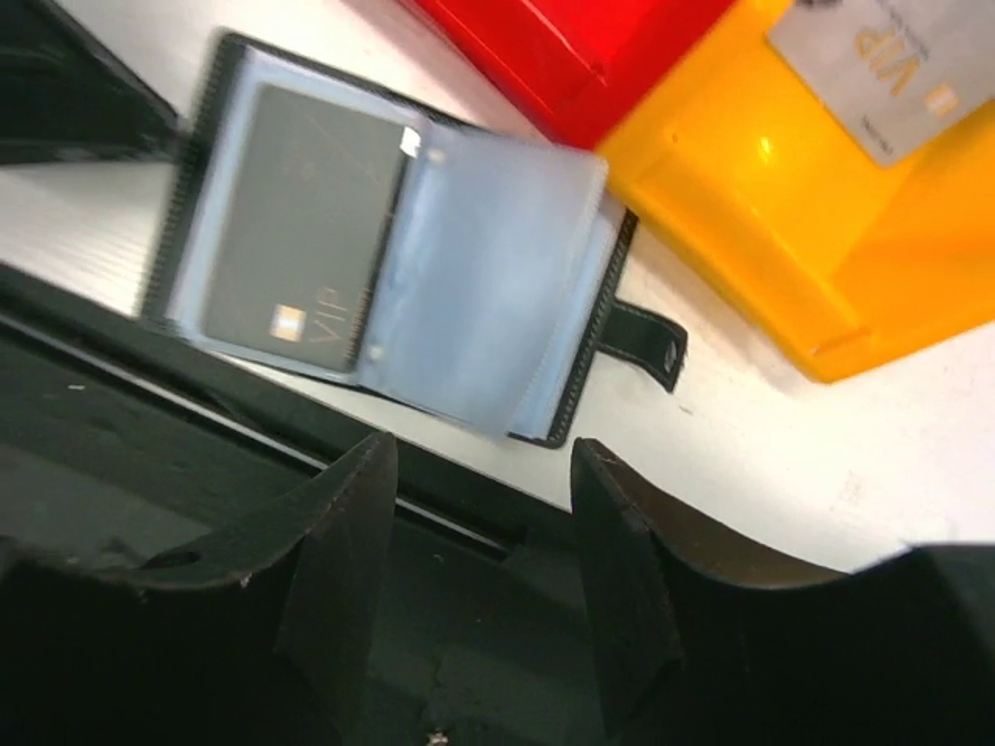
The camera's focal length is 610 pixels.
If I crop the image to keep only what lies left of the gripper, will the grey credit card seen at (319, 177) still be in the crop?
Options: yes | no
Answer: yes
Which side edge of the image is the black card holder seen at (647, 341) not close to, left or right?
Options: left | right
Answer: left
